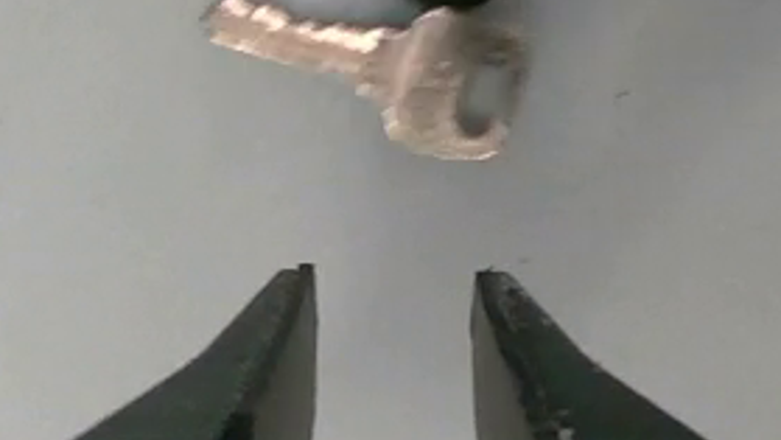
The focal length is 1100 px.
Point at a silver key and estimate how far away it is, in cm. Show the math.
Location: (418, 71)
Edges: (209, 37), (517, 98)
Size in the image = sqrt((517 - 209)^2 + (98 - 37)^2) = 314 px
Actual size: about 5.2 cm
Distance from the camera = focal length * actual size / size in the image = 1100 * 5.2 / 314 = 18.2 cm
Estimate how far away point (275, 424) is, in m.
0.101
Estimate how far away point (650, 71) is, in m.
0.177
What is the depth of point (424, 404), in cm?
20.0
